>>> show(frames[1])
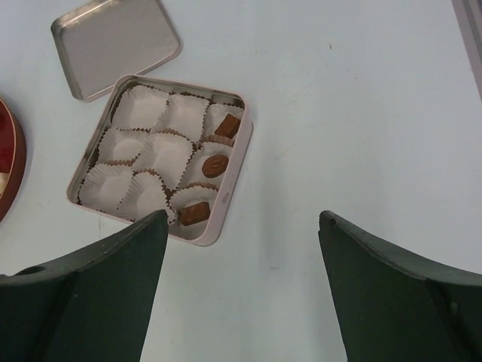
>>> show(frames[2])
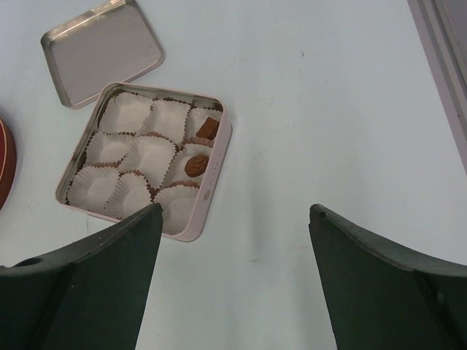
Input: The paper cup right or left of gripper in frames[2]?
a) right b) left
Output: b
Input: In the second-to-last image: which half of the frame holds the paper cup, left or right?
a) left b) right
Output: a
